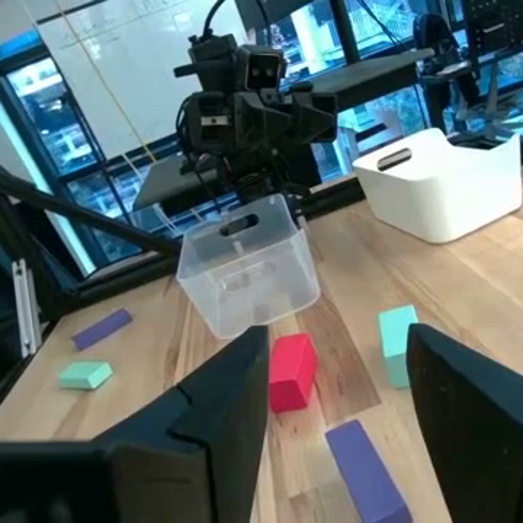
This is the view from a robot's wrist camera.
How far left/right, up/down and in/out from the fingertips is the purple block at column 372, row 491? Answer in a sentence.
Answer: The move that takes the tool tip to the purple block at column 372, row 491, in its own frame, is 0.030 metres right, 0.154 metres down and 0.103 metres forward.
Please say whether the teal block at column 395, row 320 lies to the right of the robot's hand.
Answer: Yep
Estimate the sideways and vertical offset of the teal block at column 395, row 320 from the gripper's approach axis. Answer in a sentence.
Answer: The sideways and vertical offset from the gripper's axis to the teal block at column 395, row 320 is 0.065 metres right and 0.117 metres down.
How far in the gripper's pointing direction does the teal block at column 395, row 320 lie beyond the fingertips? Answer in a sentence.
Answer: Only counting the approach direction, the teal block at column 395, row 320 is forward of the fingertip plane by 0.236 metres.
